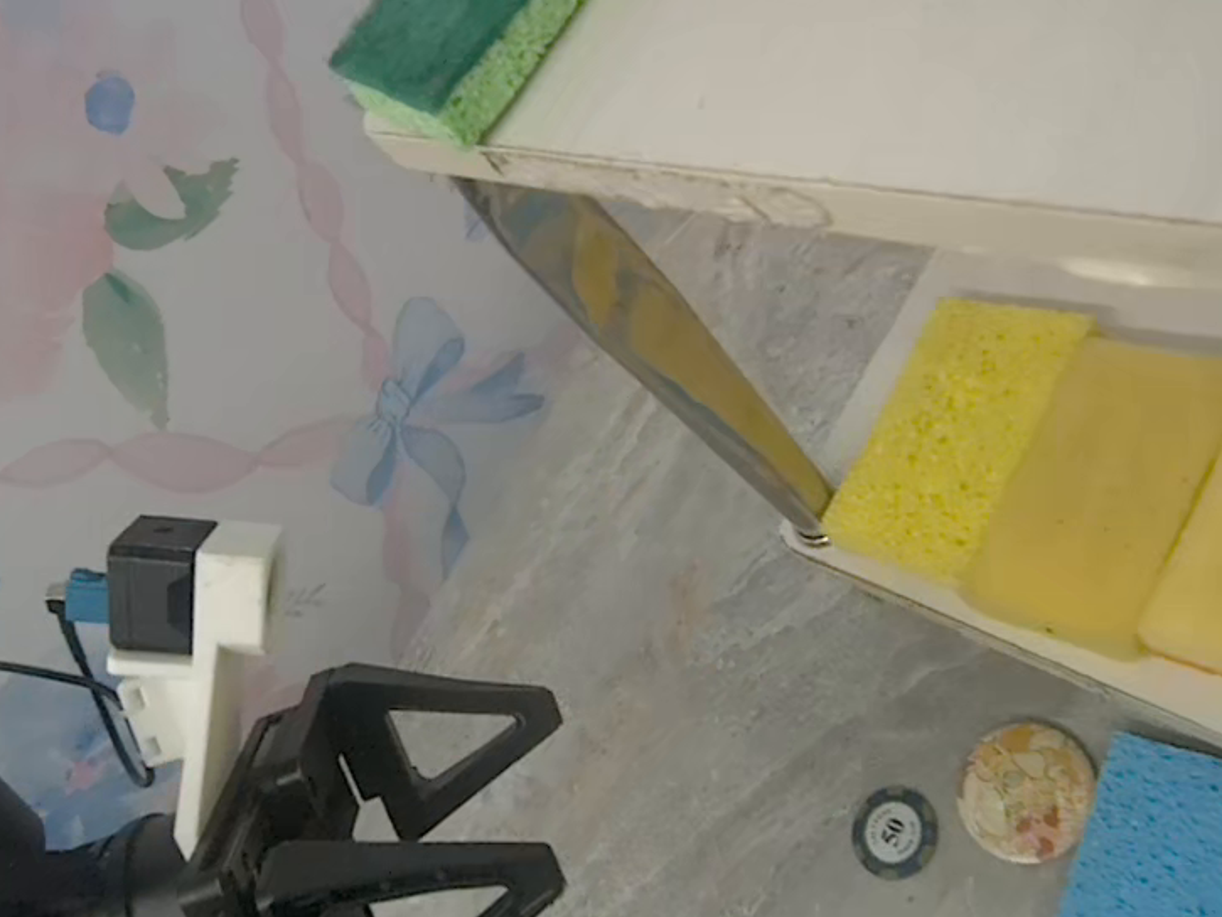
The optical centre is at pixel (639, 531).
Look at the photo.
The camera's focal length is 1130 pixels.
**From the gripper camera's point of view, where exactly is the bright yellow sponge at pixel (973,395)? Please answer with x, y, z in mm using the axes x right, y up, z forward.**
(178, 65, 497)

